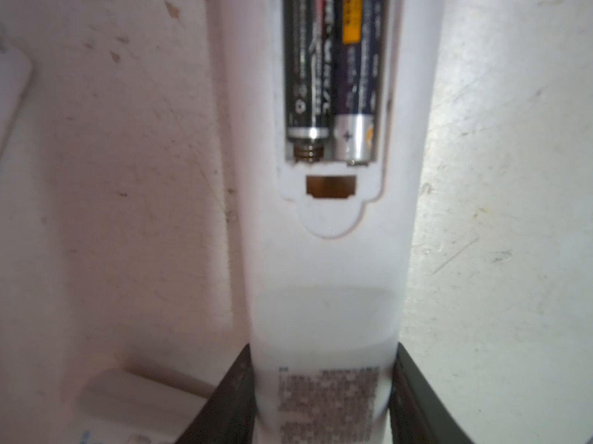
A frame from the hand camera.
[INFO] camera range to point 25,328: 0.113 m
[INFO] point 203,220 depth (from camera): 0.090 m
[INFO] point 25,328 / point 203,220 distance: 0.091 m
[INFO] distant one of point 484,66, point 509,337: Point 509,337
[INFO] point 116,256 depth: 0.098 m
